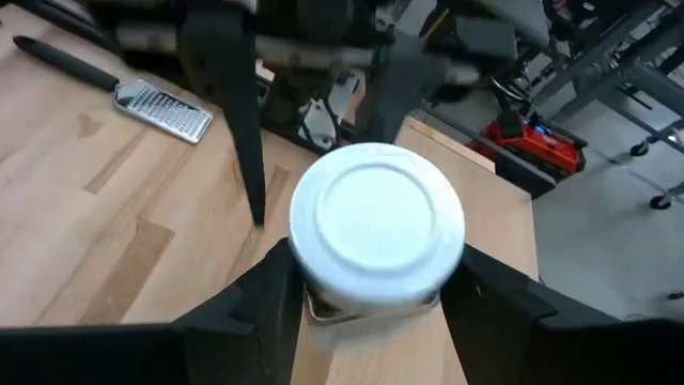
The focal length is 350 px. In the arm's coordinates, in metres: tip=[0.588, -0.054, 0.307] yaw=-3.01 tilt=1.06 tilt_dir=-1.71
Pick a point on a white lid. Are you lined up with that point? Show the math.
White lid: pixel (378, 226)
Where the gripper would land, going straight down: (373, 252)
Error right in the picture ≈ -0.013 m
Error up in the picture ≈ -0.007 m, ignoring height (the point only appears above the landing spot because of the viewpoint)
Picture right, in the arm's axes = (cos(yaw), sin(yaw)) = (cos(-3.01), sin(-3.01)) = (-0.991, -0.131)
Picture up, in the arm's axes = (-sin(yaw), cos(yaw)) = (0.131, -0.991)
Move = error right · picture right + error up · picture up = -0.013 · (-0.991, -0.131) + (-0.007) · (0.131, -0.991) = (0.012, 0.009) m
Target = tip + move = (0.588, -0.054) + (0.012, 0.009) = (0.600, -0.045) m
Distance to move = √(0.012² + 0.009²) = 0.015 m
Lined up (within 0.02 m)? 0.015 < 0.02, so yes
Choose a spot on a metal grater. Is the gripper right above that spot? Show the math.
Metal grater: pixel (143, 101)
Where the gripper would land, going straight down: (373, 252)
Error right in the picture ≈ -0.158 m
Error up in the picture ≈ 0.309 m
Picture right, in the arm's axes = (cos(yaw), sin(yaw)) = (cos(-3.01), sin(-3.01)) = (-0.991, -0.131)
Picture up, in the arm's axes = (-sin(yaw), cos(yaw)) = (0.131, -0.991)
Move = error right · picture right + error up · picture up = -0.158 · (-0.991, -0.131) + 0.309 · (0.131, -0.991) = (0.197, -0.286) m
Target = tip + move = (0.588, -0.054) + (0.197, -0.286) = (0.785, -0.340) m
Distance to move = √(0.197² + (-0.286)²) = 0.347 m
Lined up (within 0.02 m)? 0.347 ≥ 0.02, so no
